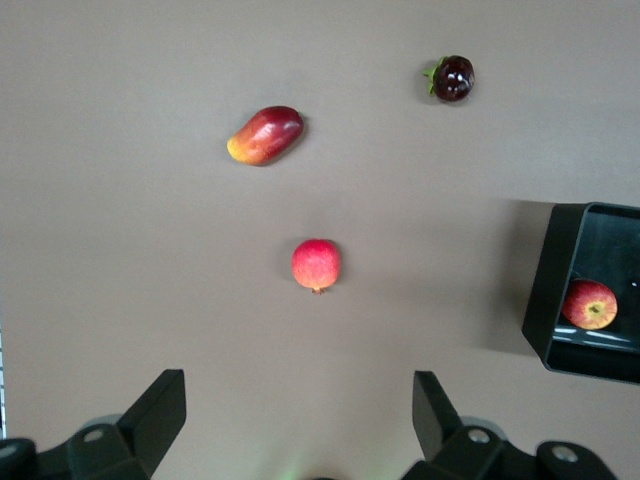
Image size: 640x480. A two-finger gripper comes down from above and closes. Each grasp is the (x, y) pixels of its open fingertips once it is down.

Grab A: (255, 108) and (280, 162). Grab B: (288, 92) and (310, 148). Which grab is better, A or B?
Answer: A

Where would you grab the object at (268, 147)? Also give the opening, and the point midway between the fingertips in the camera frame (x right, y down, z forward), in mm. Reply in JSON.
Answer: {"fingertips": [[249, 114], [286, 159]], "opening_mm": 87, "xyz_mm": [-85, -164, 595]}

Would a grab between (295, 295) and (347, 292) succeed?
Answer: No

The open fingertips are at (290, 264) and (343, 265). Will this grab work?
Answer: Yes

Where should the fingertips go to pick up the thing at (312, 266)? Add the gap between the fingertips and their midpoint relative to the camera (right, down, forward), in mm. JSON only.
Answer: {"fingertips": [[290, 251], [342, 275]], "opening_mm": 90, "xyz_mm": [-10, 31, 612]}

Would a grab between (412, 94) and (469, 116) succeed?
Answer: No

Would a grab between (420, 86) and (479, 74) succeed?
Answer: Yes

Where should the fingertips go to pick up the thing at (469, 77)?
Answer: [[430, 61], [468, 102]]

